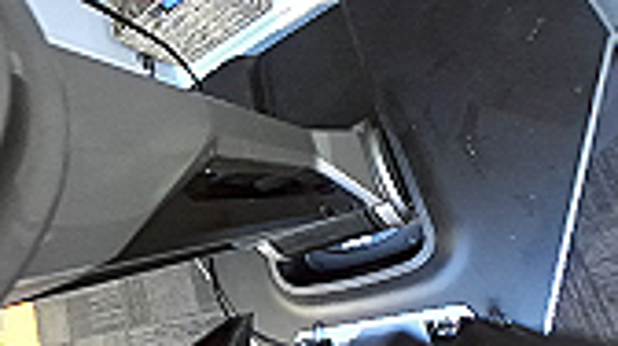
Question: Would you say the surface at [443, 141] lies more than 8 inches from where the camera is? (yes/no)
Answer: yes

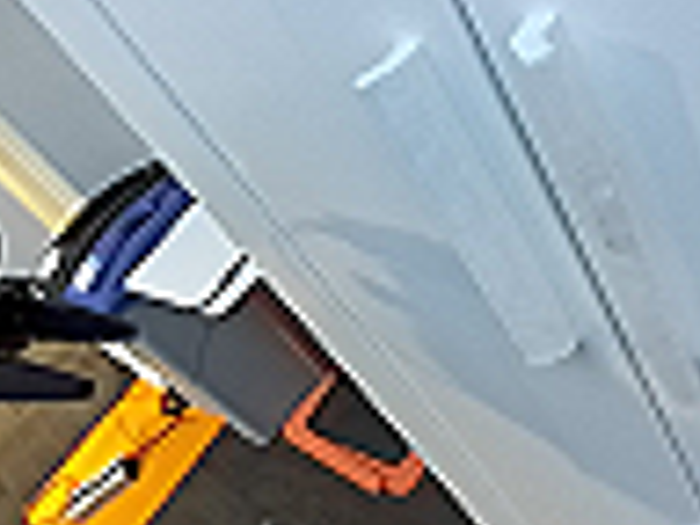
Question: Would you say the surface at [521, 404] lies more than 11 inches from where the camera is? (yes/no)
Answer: yes

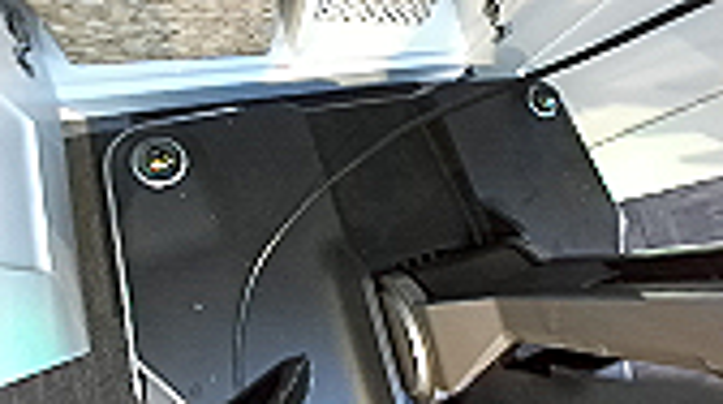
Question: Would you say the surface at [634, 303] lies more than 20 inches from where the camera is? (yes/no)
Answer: no

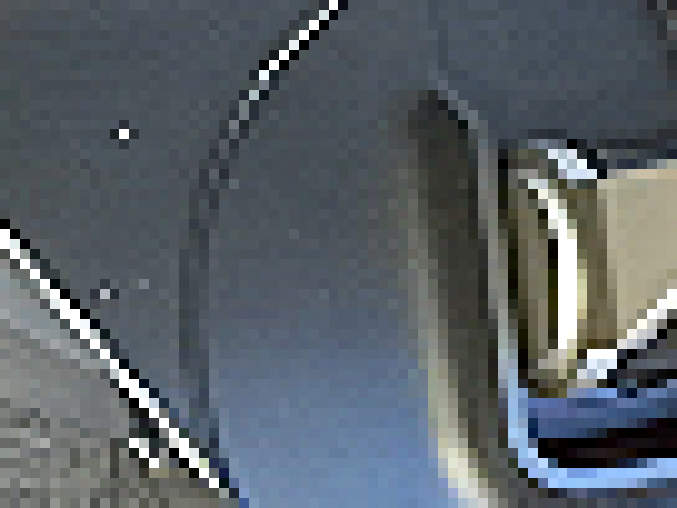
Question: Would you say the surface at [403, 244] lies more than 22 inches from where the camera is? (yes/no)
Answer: no

